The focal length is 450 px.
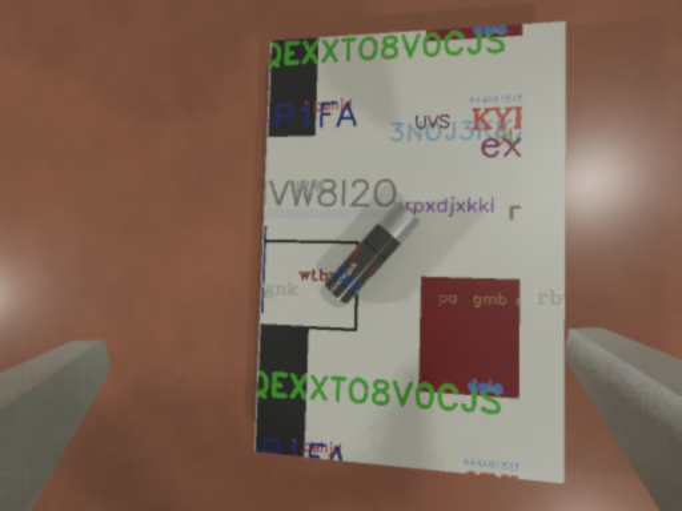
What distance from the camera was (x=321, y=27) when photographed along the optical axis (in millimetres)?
241

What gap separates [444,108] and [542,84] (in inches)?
1.74

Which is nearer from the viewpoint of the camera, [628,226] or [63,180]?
[628,226]

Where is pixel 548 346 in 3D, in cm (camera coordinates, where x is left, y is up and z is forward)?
(-9.0, -4.0, 19.4)

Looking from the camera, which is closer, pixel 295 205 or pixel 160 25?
pixel 295 205

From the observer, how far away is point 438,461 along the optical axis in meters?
0.199

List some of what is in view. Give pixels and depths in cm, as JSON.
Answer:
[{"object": "battery", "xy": [372, 252], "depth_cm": 19.5}, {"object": "book", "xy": [456, 281], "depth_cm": 20.2}]

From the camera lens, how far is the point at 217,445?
23.8cm

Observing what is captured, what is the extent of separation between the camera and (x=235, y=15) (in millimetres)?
251

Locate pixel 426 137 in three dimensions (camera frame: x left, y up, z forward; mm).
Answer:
(-40, 55, 208)

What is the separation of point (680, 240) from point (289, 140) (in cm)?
18.9

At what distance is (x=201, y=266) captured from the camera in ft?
0.805

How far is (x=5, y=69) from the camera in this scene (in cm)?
27.5

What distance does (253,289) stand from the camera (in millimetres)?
239

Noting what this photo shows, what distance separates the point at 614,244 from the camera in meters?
0.210

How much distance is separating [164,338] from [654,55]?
28.6cm

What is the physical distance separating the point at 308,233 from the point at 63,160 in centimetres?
16.3
